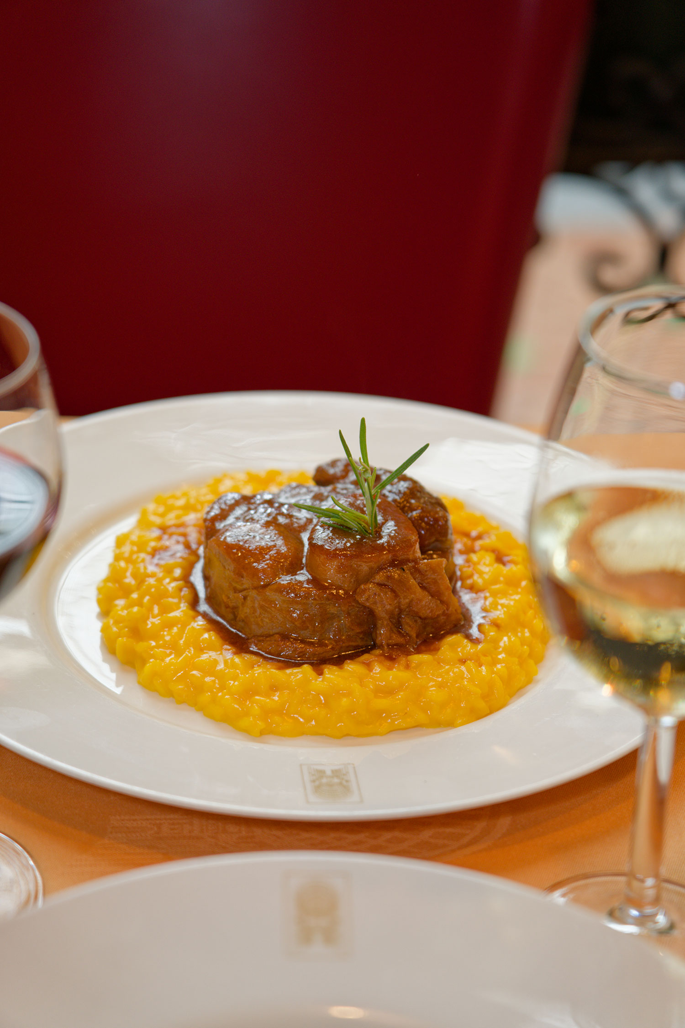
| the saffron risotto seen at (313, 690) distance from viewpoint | 57.6 centimetres |
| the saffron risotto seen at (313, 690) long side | 17.0 centimetres |
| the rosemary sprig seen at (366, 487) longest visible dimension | 4.9 centimetres |
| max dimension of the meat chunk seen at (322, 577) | 10.6 centimetres |
